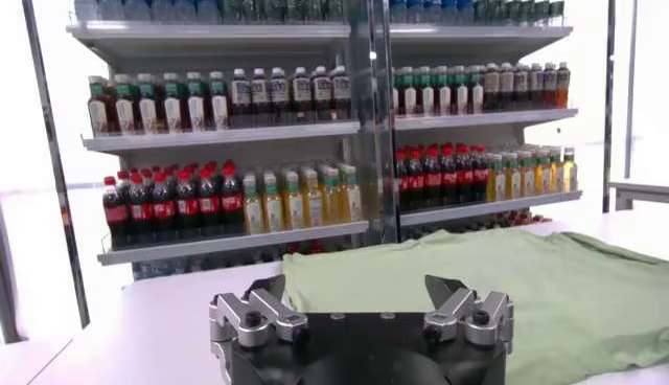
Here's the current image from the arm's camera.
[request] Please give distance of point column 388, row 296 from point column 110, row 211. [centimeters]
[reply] 96.8 cm
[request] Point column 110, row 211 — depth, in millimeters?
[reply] 1067 mm
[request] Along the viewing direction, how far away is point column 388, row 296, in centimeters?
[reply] 50.0 cm
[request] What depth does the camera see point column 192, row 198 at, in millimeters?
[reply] 1123 mm
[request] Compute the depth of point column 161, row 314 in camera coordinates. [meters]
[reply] 0.490 m
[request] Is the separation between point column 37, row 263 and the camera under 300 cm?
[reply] yes
